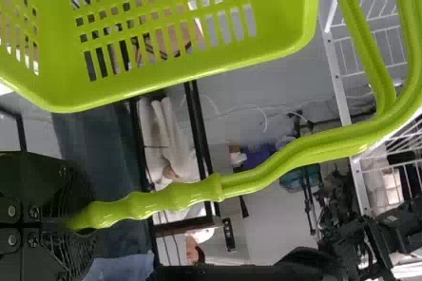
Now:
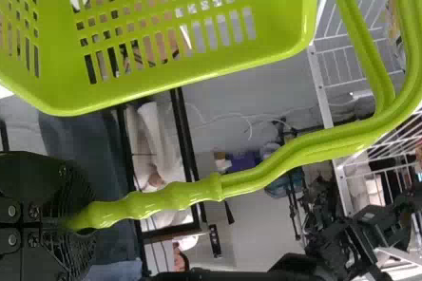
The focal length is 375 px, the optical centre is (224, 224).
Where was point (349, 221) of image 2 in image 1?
[367, 220]
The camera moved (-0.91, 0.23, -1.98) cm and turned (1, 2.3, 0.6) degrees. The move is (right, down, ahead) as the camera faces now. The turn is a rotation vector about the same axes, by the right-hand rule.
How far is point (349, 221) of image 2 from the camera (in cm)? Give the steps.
Match in image 1: (367, 220)
Lens distortion: small
With the camera's turn undone = (367, 220) rotated by (-1, -2.3, -0.6) degrees = (350, 225)
Disparity in y = 225 - 221 = 4 px, too small to triangulate
Estimated depth: about 66.5 cm
